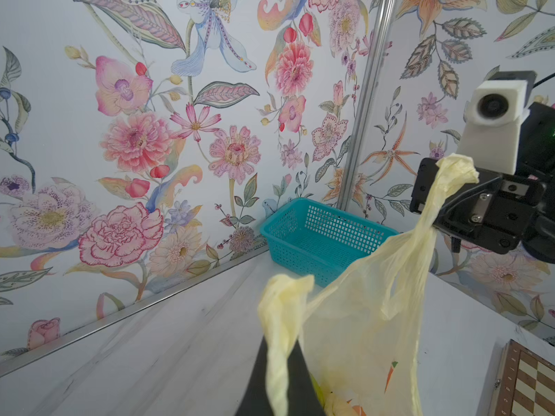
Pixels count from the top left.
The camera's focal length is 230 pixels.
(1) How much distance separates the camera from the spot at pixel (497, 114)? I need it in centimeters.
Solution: It's roughly 19.5 cm from the lens.
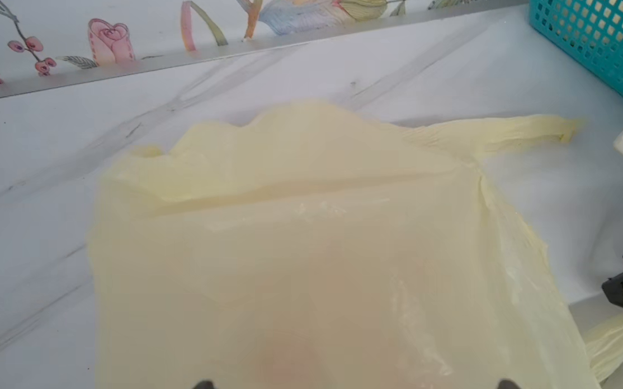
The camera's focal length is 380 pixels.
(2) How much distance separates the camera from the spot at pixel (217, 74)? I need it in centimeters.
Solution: It's roughly 43.7 cm from the lens.
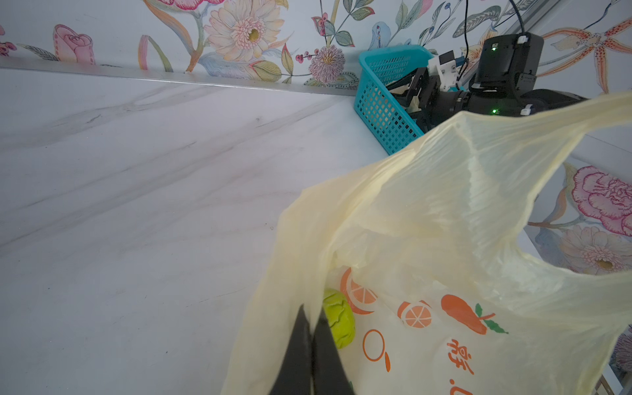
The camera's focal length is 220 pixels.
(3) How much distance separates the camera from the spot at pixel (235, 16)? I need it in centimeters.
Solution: It's roughly 37.6 cm from the lens.
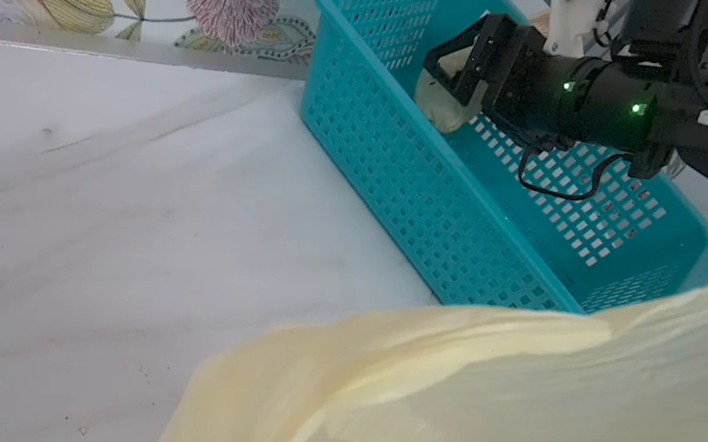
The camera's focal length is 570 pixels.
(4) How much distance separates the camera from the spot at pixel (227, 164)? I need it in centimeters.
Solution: It's roughly 44.6 cm from the lens.
